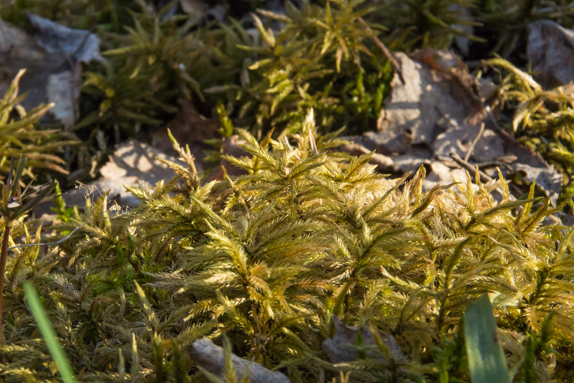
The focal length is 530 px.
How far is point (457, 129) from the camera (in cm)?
16.9
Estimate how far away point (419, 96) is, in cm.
17.8
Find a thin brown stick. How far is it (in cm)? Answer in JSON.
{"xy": [384, 50], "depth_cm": 18.2}
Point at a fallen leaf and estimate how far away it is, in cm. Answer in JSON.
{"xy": [126, 173], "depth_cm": 17.5}
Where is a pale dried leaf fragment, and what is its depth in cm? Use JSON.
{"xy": [424, 98], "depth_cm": 17.8}
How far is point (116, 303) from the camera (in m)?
0.110
